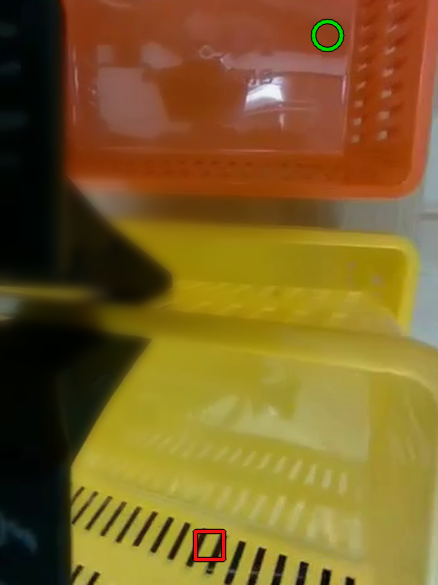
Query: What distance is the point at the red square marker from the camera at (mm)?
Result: ~178 millimetres.
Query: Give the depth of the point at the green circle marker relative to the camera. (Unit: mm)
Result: ~166 millimetres.
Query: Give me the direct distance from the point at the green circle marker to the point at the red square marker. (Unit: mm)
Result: ~222 millimetres.
